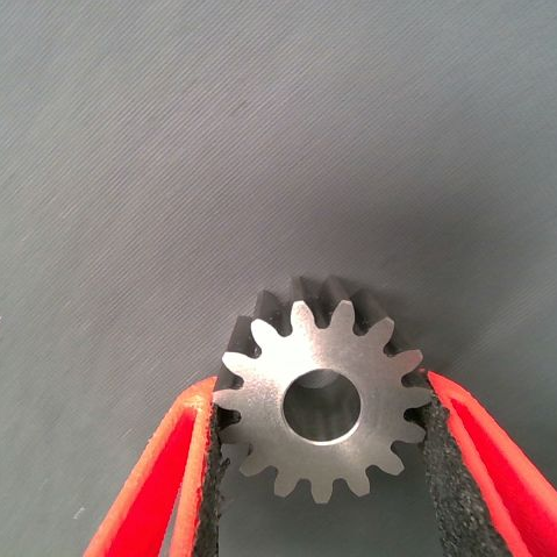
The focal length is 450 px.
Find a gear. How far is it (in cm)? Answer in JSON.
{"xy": [320, 402], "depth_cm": 9.6}
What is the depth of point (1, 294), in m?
0.108
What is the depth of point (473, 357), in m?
0.109
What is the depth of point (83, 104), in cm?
10.0
